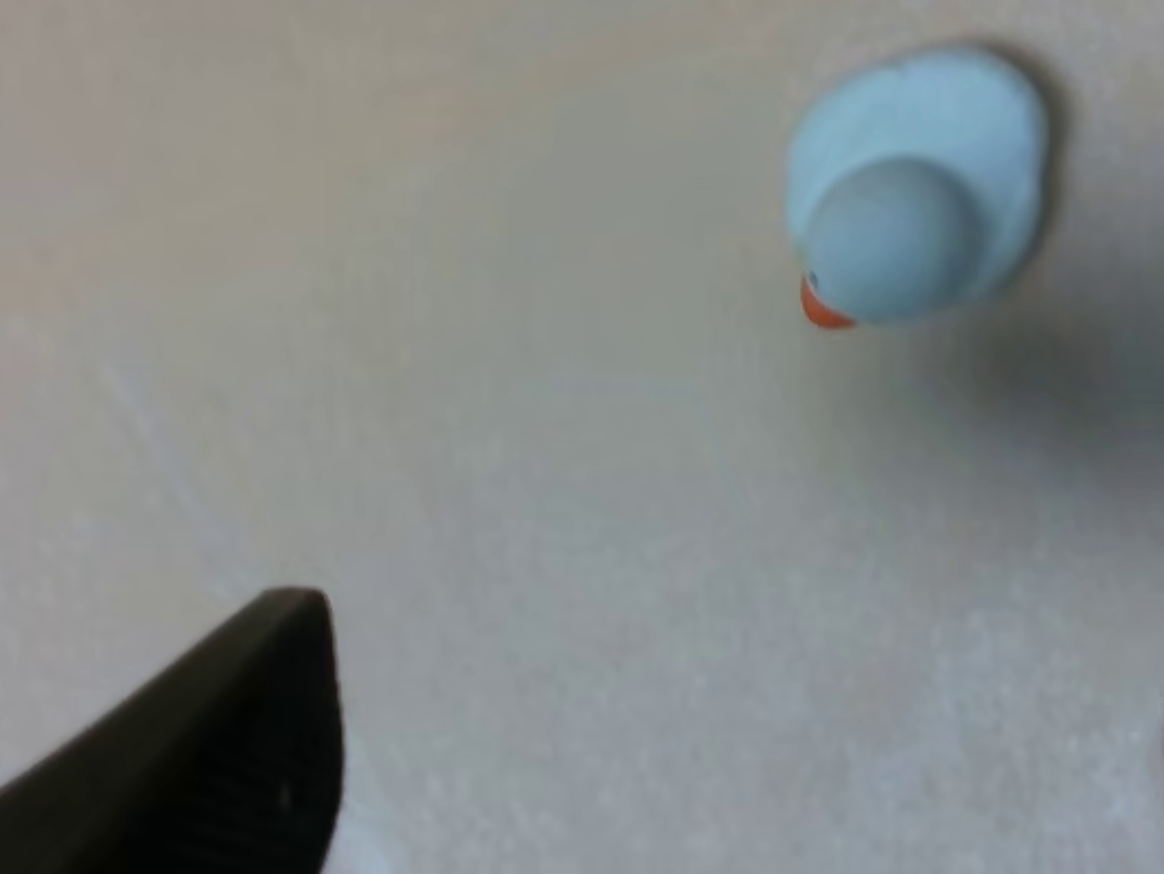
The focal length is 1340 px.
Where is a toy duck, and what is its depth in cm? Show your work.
Location: (914, 198)
Edge pixels: (787, 199), (1040, 172)
Apparent span = sqrt((1040 - 787)^2 + (199 - 172)^2) = 254 px
Real span: about 4.6 cm
Depth = focal length * real span / apparent span = 1340 * 4.6 / 254 = 24.3 cm
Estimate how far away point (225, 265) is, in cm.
27.8
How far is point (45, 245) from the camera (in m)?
0.280
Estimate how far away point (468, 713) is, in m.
0.302
